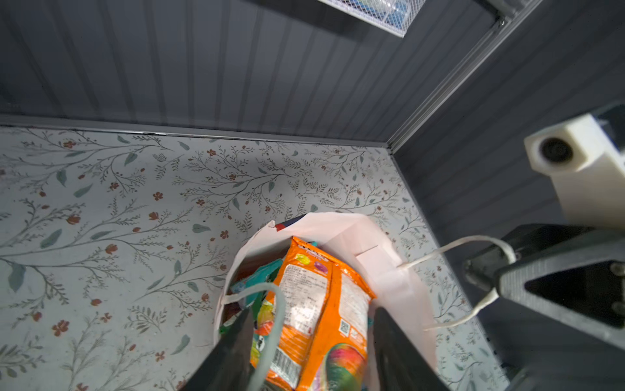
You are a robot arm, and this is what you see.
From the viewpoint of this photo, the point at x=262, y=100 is 54.8 centimetres away.
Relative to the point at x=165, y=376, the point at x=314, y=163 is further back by 32.5 centimetres.
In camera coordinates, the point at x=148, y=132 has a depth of 47.5 centimetres.
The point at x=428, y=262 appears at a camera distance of 62.5 centimetres.
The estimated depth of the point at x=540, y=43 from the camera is 50.9 centimetres.
